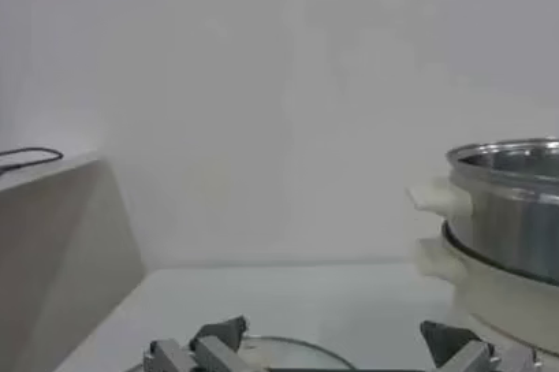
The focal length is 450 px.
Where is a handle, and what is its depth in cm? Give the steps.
Location: (439, 197)
Edges: (410, 198), (470, 198)
Apparent size = 470 - 410 = 60 px
Physical size ≈ 5.1 cm
Depth = focal length · physical size / apparent size = 450 · 5.1 / 60 = 38.2 cm
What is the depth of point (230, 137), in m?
0.72
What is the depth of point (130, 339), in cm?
56.2
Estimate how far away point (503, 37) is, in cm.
66.2
